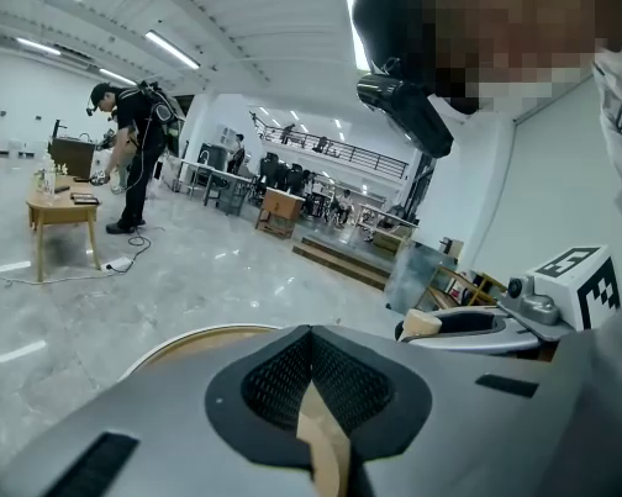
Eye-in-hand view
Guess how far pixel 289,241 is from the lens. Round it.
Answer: That's 123 in.
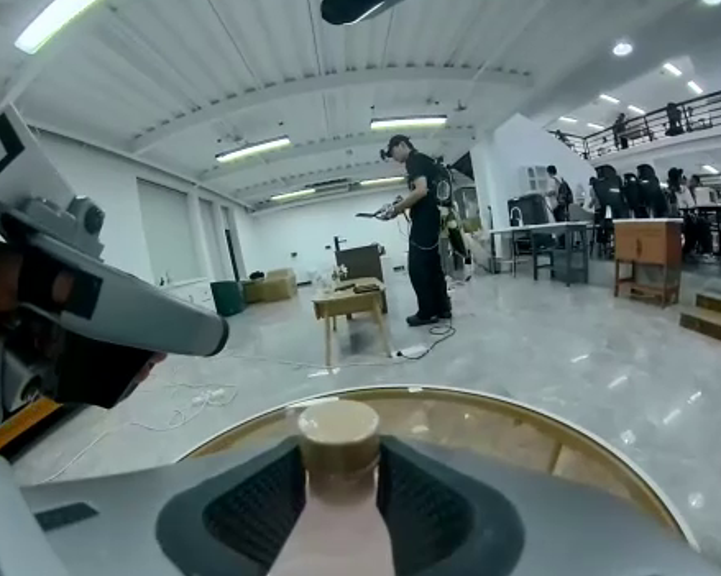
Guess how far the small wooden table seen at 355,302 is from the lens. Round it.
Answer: That's 57 in.
